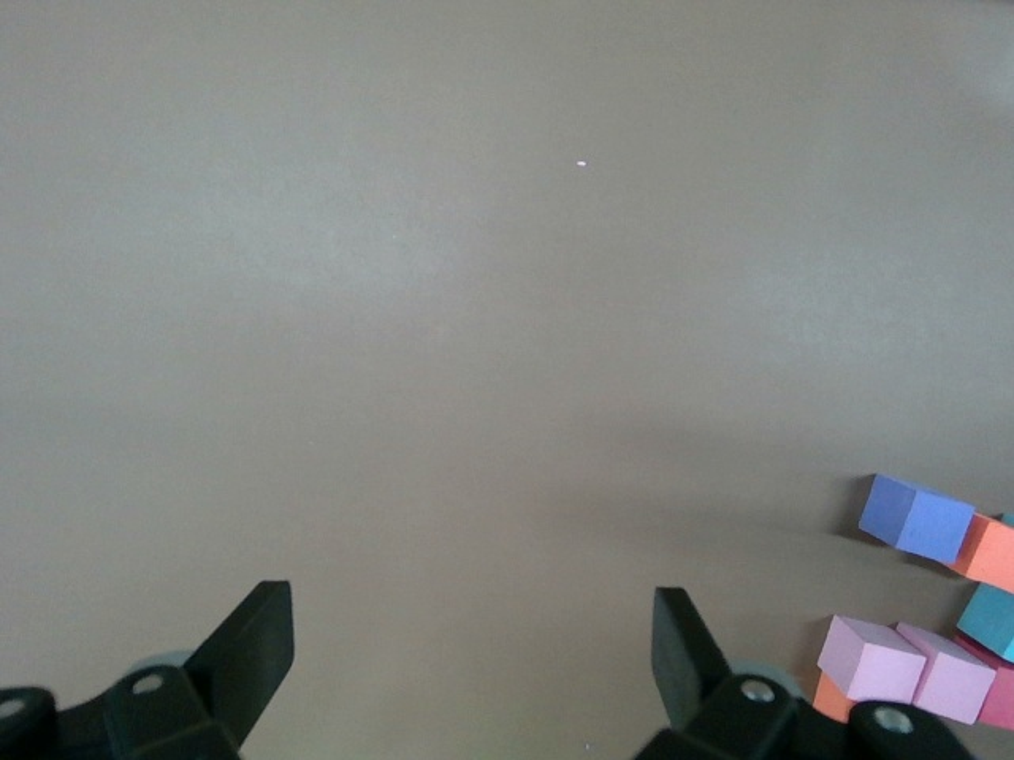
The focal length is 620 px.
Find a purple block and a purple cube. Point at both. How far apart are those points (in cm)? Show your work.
Purple block: at (867, 657), depth ≈ 59.2 cm
Purple cube: at (913, 518), depth ≈ 57.3 cm
Gap across the image ≈ 14.4 cm
Depth gap = 59.2 - 57.3 = 1.9 cm
Straight-line distance = √(gap across the image² + depth gap²) = √(14.4² + 1.9²) = 14.5 cm
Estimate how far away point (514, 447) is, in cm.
62.8
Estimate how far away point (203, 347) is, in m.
0.617
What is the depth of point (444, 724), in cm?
66.1
